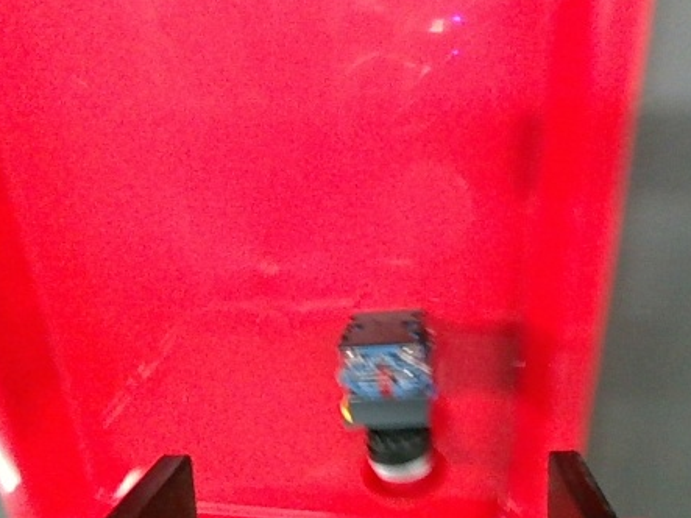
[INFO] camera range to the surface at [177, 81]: 23.2 centimetres
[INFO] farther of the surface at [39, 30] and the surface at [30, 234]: The surface at [30, 234]
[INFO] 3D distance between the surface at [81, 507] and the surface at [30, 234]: 14.9 centimetres
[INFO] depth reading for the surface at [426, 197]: 23.2 centimetres
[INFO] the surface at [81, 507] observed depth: 32.6 centimetres
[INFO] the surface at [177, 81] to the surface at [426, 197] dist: 10.2 centimetres
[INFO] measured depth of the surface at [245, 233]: 25.3 centimetres
